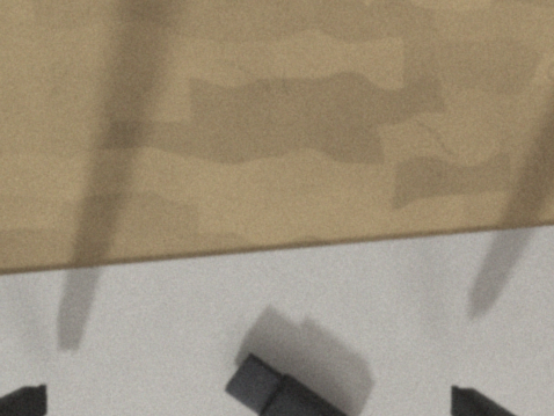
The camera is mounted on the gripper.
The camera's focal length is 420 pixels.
Question: So how far away from us is the plug in this picture? Reply in plain English.
Answer: 115 mm from the camera.

Question: What planar nudge makes the fingers point straight at the point at 298,261? Reply in plain English.
Answer: Translate 13 mm to the right and 36 mm up.

Question: The gripper needs to line up with the plug; what side-to-side move does that take? Reply in plain English.
Answer: Should be 11 mm to the right.

Question: Which way must you shift to be aligned with the point at 357,129: left or right? Reply in plain English.
Answer: Looks like right.

